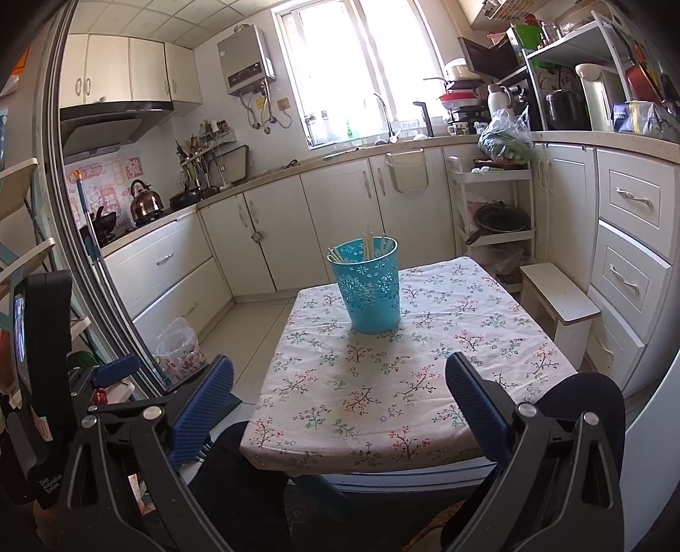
right or left: where does the turquoise perforated holder at pixel (368, 287) have to go to get to the bagged waste bin at pixel (179, 348)? Answer: left
The bagged waste bin at pixel (179, 348) doesn't move. Which way, right or left, does the white stool at pixel (561, 306) need to travel in the image to reach it? Answer: left
Hey, can you tell me if the turquoise perforated holder at pixel (368, 287) is wider than 0.07 m? Answer: yes
Would a person carrying the floral cloth at pixel (418, 354) over to the white stool at pixel (561, 306) have to move it toward the right or the left side of the photo? Answer: right
